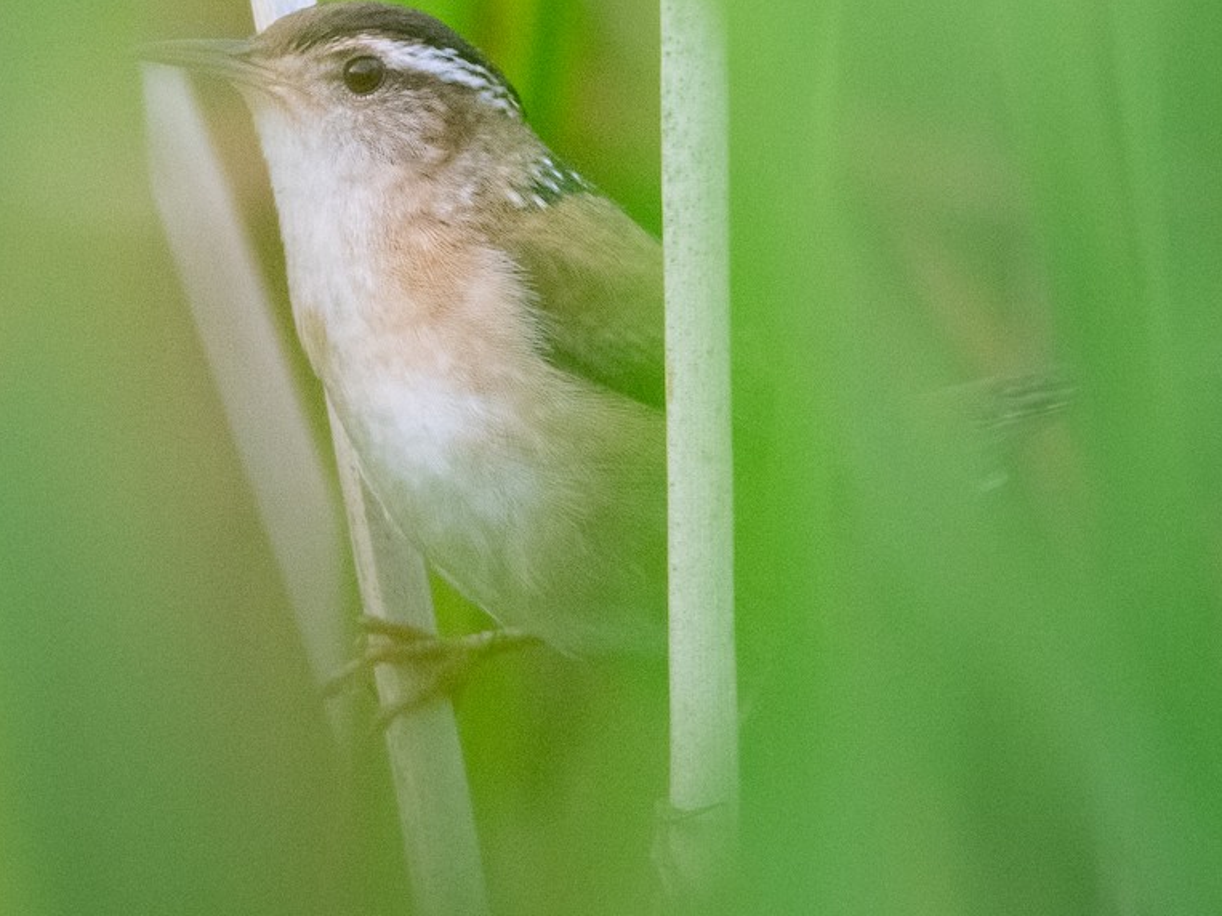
Prompt: How far off is the bird from whoever took this picture? Tell me briefly.
Response: 255 millimeters or so.

